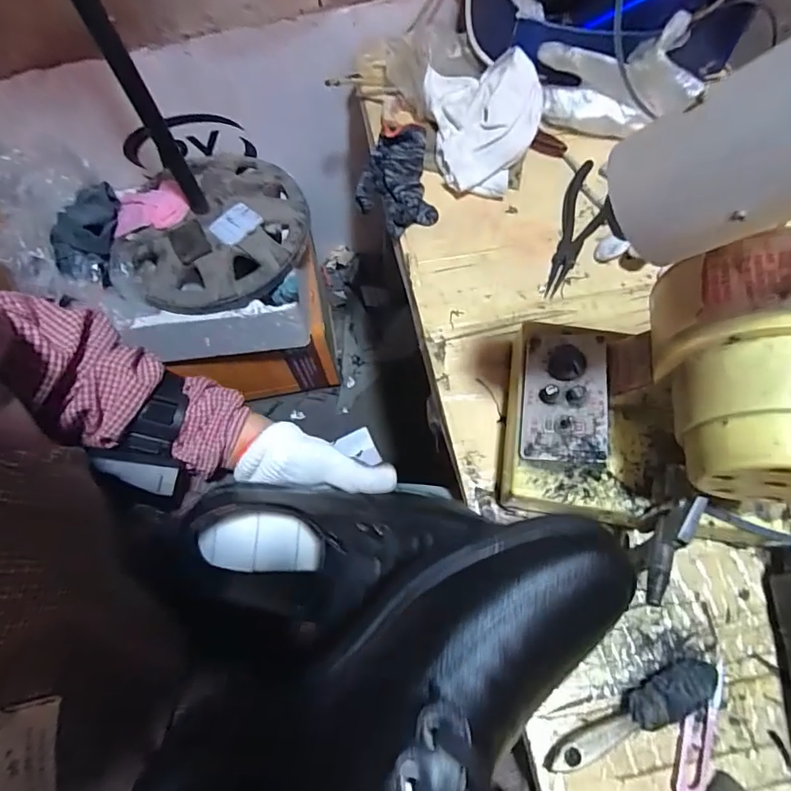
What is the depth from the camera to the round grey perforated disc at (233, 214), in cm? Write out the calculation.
Edges: (115, 240), (309, 239)
True size across the line of sight: about 29.3 cm
Size in pixels = sqrt((309 - 115)^2 + (240 - 239)^2) = 194 px
Focal length: about 500 px
Depth = focal length * true size / size in pixels = 500 * 29.3 / 194 = 75.5 cm
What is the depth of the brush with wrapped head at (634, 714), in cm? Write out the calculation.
Edges: (544, 768), (716, 666)
True size across the line of sight: about 15.0 cm
Size in pixels = sqrt((716 - 544)^2 + (768 - 666)^2) = 200 px
Depth = focal length * true size / size in pixels = 500 * 15.0 / 200 = 37.5 cm
